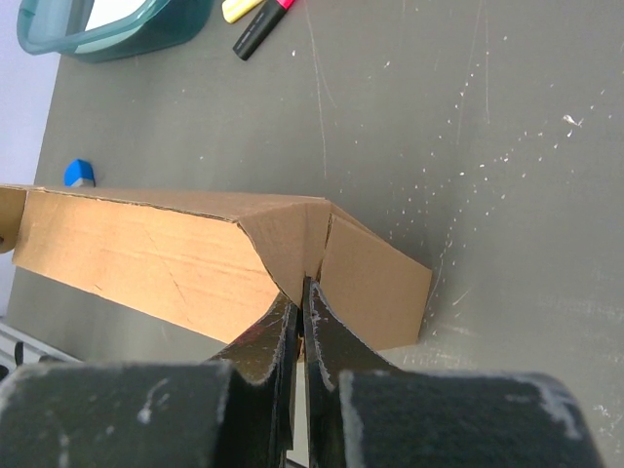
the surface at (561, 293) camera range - 26.2 centimetres.
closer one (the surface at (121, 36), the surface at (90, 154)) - The surface at (121, 36).
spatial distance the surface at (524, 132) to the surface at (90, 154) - 58.6 centimetres.
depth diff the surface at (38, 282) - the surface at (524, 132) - 32.0 centimetres.
